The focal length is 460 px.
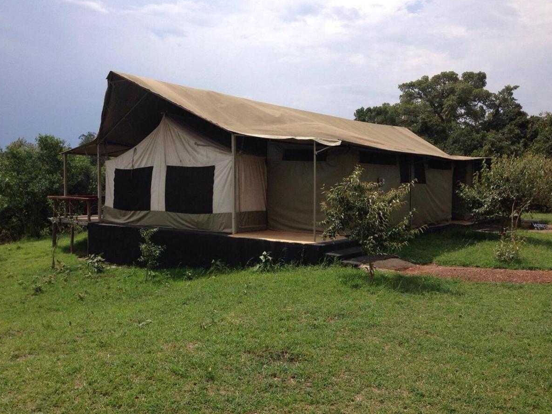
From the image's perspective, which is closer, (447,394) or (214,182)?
(447,394)

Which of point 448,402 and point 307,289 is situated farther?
point 307,289

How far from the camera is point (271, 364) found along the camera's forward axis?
415 cm

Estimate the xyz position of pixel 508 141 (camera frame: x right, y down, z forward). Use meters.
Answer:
(12.50, -3.53, 24.88)

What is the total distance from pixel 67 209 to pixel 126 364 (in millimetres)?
11448

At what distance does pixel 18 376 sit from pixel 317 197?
262 inches

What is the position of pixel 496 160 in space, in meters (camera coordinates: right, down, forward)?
(5.01, -1.07, 10.50)

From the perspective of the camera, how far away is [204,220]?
10319 mm

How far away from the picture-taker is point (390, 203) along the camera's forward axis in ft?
23.0

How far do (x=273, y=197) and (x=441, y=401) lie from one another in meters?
7.37

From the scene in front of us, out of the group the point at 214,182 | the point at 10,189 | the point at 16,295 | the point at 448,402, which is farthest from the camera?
the point at 10,189

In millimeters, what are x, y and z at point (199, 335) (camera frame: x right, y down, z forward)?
(-806, 1351, 4868)

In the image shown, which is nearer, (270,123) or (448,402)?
(448,402)

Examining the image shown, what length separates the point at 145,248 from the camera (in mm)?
9584

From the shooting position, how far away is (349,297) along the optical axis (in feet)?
20.2

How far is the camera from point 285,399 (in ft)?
11.7

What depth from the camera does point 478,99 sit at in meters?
28.7

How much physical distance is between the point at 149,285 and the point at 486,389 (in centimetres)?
637

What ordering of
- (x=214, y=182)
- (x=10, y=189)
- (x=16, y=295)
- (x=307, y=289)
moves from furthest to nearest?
(x=10, y=189) > (x=214, y=182) > (x=16, y=295) > (x=307, y=289)

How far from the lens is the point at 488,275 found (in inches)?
293

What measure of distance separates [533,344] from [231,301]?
354 centimetres

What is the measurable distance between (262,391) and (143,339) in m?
1.73

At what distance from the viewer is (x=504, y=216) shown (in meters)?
10.3
